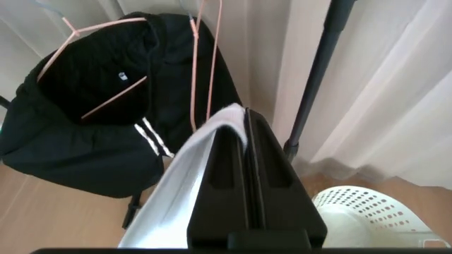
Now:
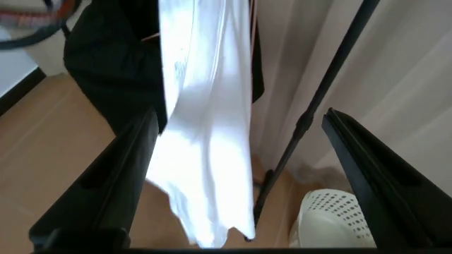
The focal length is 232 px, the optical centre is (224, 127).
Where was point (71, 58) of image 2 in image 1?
[10, 155]
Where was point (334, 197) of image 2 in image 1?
[339, 192]
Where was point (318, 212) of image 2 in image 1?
[327, 207]
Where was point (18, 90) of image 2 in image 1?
out of view
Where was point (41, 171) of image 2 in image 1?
[36, 239]
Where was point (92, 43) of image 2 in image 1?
[30, 136]
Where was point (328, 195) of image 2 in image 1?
[332, 191]
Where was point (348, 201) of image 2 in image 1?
[353, 192]
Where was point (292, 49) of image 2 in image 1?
[257, 63]
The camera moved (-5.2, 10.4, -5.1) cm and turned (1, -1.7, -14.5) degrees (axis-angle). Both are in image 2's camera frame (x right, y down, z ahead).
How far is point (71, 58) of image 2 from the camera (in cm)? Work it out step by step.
Same point in image 1: (10, 155)
Lens distortion: small
Without the rotation = (10, 155) rotated by (-1, 1.7, 14.5) degrees = (22, 106)
Parallax in x = 22 - 71 = -49 px
Pixels from centre = 22 - 224 = -202 px
Depth = (focal length * move right - pixels from centre * move ahead) / parallax = (232 * (-5.2) - (-202) * (-5.1)) / (-49) = (-1206.4 - 1030.2) / (-49) = -2236.6 / (-49) = 45.6 cm
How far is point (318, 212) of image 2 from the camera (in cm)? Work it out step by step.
Same point in image 1: (327, 207)
Lens distortion: small
Without the rotation = (327, 207) rotated by (-1, 1.7, 14.5) degrees = (312, 237)
Parallax in y = 237 - 212 = 25 px
Pixels from centre = 237 - 127 = 110 px
Depth = (focal length * move down - pixels from centre * move ahead) / parallax = (232 * 10.4 - 110 * (-5.1)) / 25 = (2412.8 - (-561)) / 25 = 2973.8 / 25 = 119.0 cm
